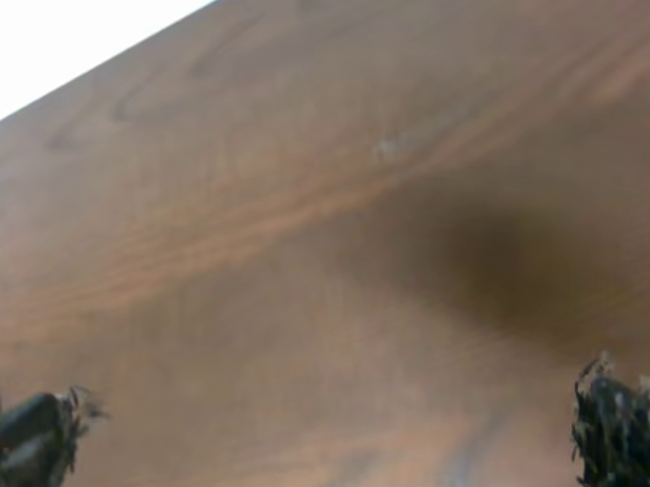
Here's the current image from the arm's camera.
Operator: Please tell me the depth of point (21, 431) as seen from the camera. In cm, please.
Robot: 7.9 centimeters
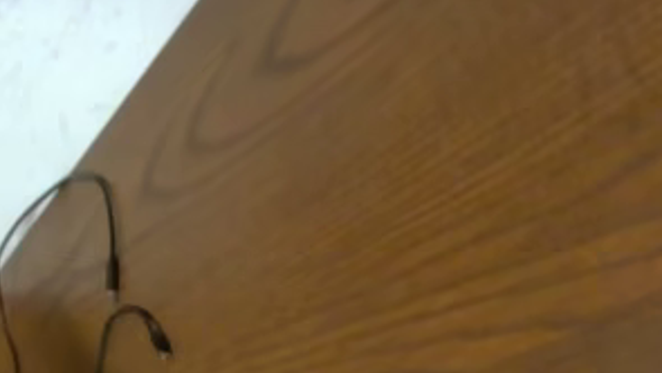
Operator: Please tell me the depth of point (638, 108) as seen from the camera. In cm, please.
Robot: 31.2 centimeters
